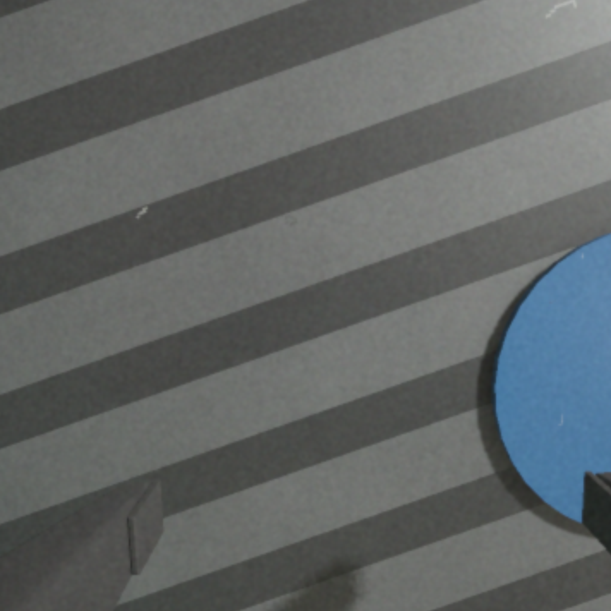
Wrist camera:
viewer distance to the spot at pixel (x=213, y=160):
17.5 centimeters
true distance the spot at pixel (x=369, y=424) to the spot at pixel (x=577, y=462):
6.5 centimeters
the spot at pixel (x=577, y=462) camera distance:
17.9 centimeters
line length the spot at pixel (x=404, y=457) to the spot at pixel (x=213, y=160):
10.5 centimeters
viewer distance to the spot at pixel (x=493, y=198):
17.6 centimeters
camera-to-spot at pixel (x=404, y=457) distance:
18.3 centimeters
